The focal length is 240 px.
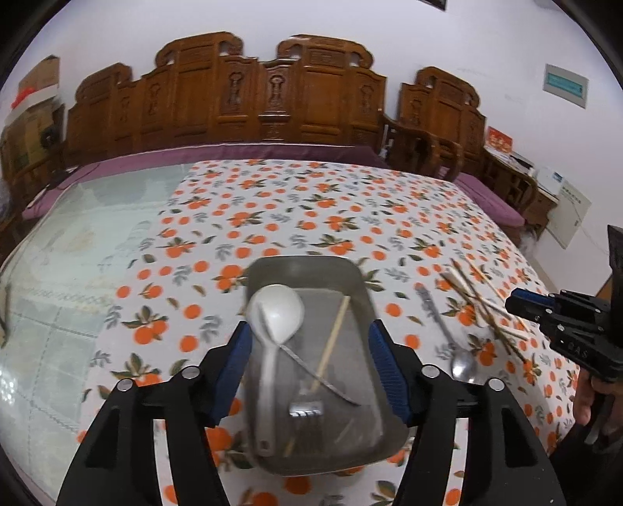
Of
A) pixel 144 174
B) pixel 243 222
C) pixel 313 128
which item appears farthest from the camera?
pixel 313 128

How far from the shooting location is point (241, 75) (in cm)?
91.8

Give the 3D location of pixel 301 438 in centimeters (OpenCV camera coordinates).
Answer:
(-0.8, 15.0, 16.8)

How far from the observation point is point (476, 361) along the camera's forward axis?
236 millimetres

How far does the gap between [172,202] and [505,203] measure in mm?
1489

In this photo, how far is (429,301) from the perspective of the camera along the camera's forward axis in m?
0.303

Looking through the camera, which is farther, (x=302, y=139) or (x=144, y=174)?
(x=302, y=139)

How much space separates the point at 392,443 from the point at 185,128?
1439 millimetres

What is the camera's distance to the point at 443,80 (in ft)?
3.183

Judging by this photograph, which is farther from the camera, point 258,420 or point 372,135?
point 372,135

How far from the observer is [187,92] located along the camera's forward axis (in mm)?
904

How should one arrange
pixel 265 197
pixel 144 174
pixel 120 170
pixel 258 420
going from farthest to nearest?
pixel 120 170
pixel 144 174
pixel 265 197
pixel 258 420

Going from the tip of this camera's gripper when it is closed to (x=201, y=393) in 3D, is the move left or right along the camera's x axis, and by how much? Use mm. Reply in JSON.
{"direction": "left", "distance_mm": 39}

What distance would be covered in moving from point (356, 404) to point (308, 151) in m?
1.056

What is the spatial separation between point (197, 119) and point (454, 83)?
1.560 metres

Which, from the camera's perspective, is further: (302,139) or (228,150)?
(302,139)

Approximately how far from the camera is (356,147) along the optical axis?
1164 millimetres

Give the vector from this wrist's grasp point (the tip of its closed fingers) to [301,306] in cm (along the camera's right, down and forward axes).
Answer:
(-0.9, 0.8, 11.6)

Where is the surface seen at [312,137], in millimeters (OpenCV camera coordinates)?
(5, -672, 1134)

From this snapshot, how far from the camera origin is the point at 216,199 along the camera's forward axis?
43.2cm

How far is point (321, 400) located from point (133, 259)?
324mm

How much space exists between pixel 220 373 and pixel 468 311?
1.130ft

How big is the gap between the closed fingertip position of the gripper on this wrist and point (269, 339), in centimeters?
10.9

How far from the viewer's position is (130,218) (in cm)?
37.2

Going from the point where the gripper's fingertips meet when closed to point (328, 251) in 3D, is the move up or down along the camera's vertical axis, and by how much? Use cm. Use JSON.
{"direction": "up", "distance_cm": 5.5}

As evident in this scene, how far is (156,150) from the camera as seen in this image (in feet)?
3.249

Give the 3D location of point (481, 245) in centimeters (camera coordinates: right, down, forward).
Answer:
(37.9, -4.4, 43.6)
